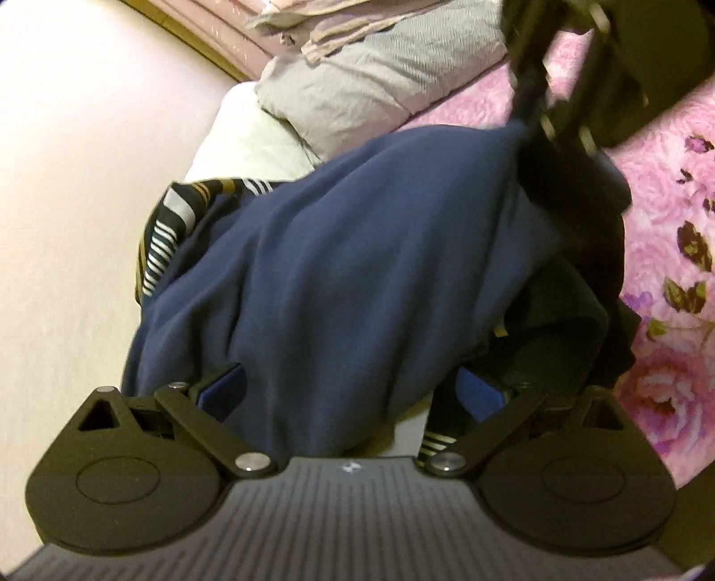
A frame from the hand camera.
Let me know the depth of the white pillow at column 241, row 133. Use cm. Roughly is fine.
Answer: 61 cm
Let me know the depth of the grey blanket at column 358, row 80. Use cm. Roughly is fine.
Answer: 57 cm
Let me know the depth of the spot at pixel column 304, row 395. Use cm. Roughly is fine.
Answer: 16 cm
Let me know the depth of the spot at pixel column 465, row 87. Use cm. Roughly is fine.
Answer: 56 cm
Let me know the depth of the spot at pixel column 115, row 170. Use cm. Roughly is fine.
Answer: 48 cm
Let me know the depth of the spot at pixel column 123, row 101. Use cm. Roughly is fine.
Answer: 60 cm
